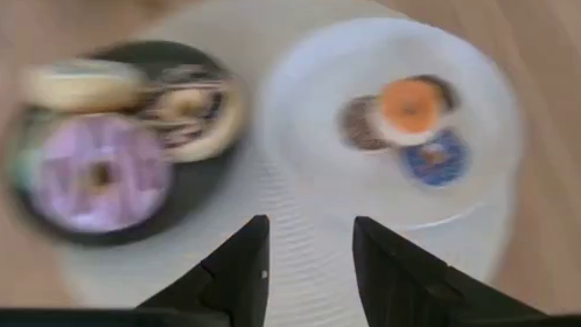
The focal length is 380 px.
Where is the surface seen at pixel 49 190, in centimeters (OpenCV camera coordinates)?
(-16.1, 1.8, 24.4)

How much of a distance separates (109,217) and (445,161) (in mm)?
235

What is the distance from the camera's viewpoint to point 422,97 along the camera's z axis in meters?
0.261

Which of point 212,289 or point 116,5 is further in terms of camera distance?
point 116,5

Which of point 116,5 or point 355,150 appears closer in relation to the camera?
point 355,150

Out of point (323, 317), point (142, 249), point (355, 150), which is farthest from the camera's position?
point (355, 150)

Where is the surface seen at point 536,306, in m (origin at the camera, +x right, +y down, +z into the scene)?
(0.157, 0.092, 0.242)

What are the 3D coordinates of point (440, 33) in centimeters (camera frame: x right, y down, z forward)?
(12.5, -10.8, 32.4)

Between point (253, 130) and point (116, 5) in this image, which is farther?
point (116, 5)

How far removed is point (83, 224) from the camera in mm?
243

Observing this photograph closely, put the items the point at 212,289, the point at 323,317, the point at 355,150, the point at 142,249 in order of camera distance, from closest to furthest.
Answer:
1. the point at 212,289
2. the point at 323,317
3. the point at 142,249
4. the point at 355,150

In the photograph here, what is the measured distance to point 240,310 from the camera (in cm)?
6.7

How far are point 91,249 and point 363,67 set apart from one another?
26.2cm

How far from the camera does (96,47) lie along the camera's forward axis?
364mm

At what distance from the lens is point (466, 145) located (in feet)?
0.950

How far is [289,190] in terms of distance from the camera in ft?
0.932

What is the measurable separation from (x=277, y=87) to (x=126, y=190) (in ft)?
0.463

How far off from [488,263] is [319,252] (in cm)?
11.3

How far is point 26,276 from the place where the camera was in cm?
25.7

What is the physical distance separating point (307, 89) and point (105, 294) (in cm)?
22.0

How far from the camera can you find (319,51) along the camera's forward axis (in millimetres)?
331

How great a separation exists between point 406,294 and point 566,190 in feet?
0.892

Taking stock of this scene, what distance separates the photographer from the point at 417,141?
10.09 inches
